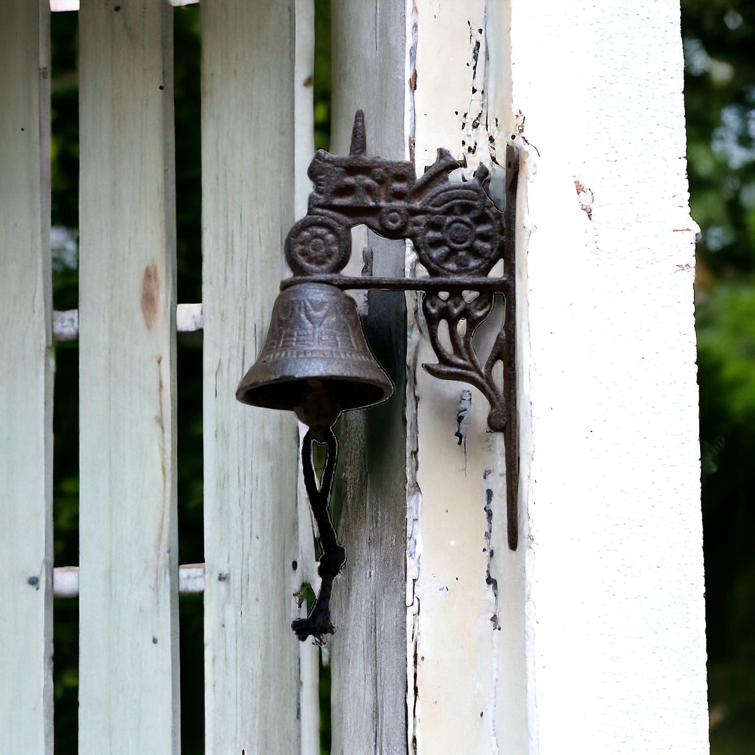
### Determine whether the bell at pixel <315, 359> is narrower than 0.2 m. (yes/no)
yes

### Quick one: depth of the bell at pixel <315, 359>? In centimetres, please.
about 68.0 cm

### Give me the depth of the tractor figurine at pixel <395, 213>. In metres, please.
about 0.701 m

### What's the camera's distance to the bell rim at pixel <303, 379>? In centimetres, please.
about 69.5 cm

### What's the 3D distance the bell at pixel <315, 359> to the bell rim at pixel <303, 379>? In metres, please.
about 0.019 m

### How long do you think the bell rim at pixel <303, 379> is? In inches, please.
about 3.4 in

